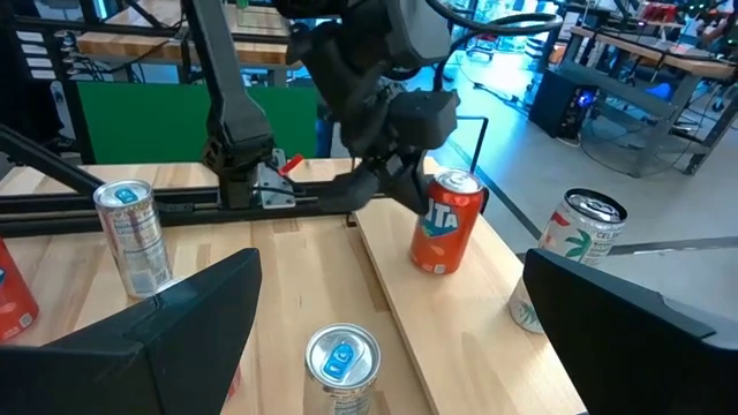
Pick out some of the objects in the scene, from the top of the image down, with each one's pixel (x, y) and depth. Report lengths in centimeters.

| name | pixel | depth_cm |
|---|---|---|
| wooden workbench | [714, 69] | 233.0 |
| black computer tower | [560, 105] | 310.8 |
| green panel | [128, 122] | 132.5 |
| silver can | [129, 219] | 37.7 |
| silver can | [586, 225] | 32.5 |
| wooden board | [318, 272] | 50.5 |
| wooden board | [471, 357] | 37.2 |
| silver can | [343, 361] | 25.8 |

